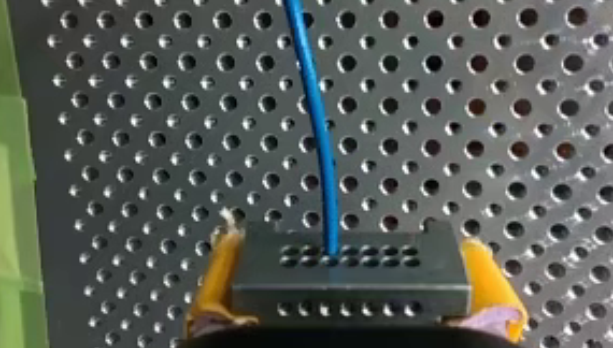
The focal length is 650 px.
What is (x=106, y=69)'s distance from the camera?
33.2 centimetres

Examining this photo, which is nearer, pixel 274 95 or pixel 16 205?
pixel 274 95

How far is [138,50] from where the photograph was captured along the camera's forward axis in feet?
1.07

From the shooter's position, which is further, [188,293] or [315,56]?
[188,293]

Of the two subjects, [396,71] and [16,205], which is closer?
[396,71]

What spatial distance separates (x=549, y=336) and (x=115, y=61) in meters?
0.26

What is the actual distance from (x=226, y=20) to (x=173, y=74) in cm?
3.8

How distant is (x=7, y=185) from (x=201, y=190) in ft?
0.37

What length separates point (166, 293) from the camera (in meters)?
0.36

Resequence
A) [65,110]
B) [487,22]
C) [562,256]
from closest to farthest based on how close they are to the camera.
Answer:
1. [487,22]
2. [562,256]
3. [65,110]

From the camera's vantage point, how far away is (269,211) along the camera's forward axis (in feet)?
1.10

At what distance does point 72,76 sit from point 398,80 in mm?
167

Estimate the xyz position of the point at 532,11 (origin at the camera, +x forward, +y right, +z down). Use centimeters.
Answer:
(27.8, 9.9, -7.1)

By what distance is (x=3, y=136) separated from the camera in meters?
0.36

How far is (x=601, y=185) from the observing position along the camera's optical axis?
0.29 meters

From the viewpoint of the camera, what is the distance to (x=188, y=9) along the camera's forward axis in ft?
1.03

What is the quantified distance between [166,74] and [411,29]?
123mm

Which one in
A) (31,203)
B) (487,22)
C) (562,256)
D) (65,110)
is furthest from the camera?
(31,203)

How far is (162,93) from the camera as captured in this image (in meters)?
0.33

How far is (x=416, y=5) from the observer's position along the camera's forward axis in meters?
0.29

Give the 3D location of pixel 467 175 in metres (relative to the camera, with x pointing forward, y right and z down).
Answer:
(0.305, 0.077, 0.001)

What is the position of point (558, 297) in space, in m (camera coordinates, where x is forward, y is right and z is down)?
(0.312, 0.123, 0.061)

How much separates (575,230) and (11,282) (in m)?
0.31
